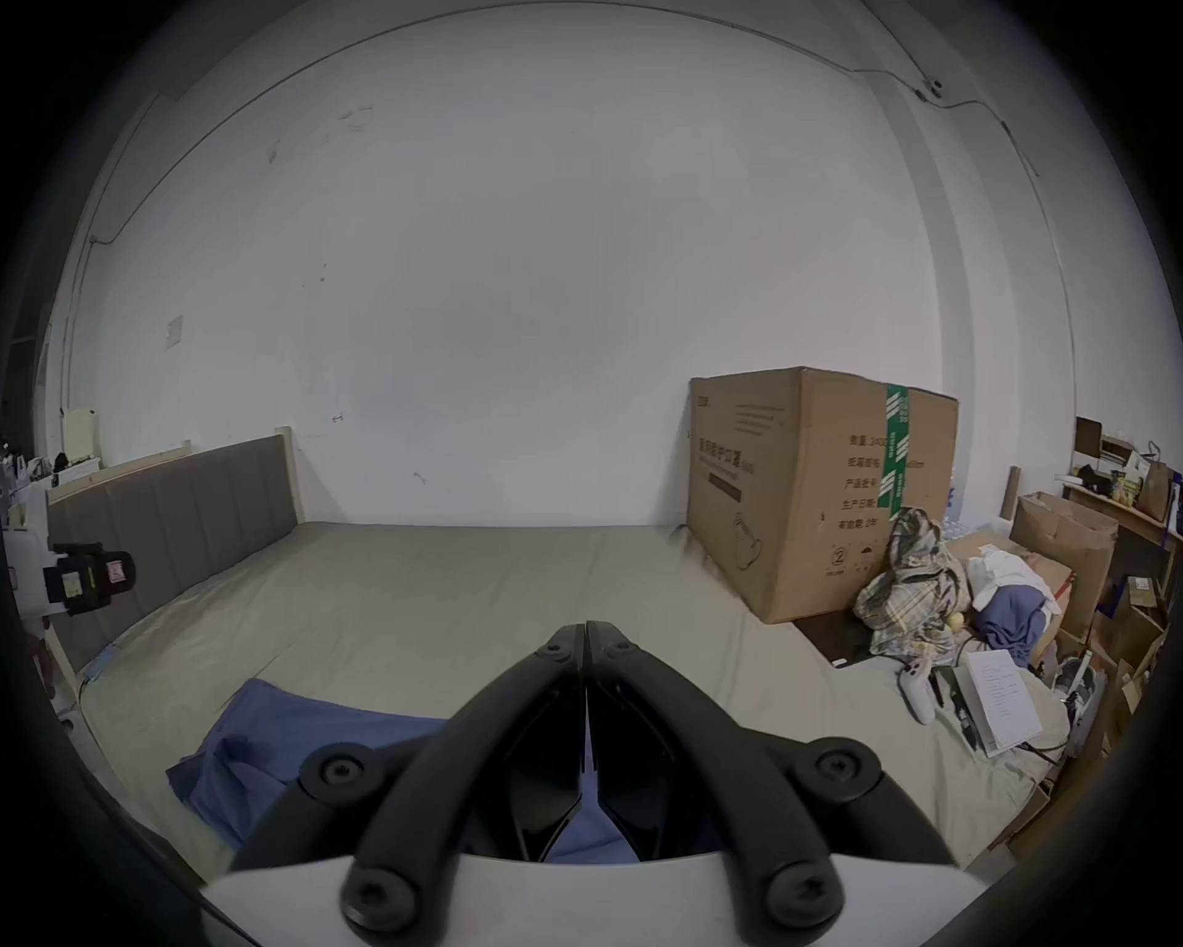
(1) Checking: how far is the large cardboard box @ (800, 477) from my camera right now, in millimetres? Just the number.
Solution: 544
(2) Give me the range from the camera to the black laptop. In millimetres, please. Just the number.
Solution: 516
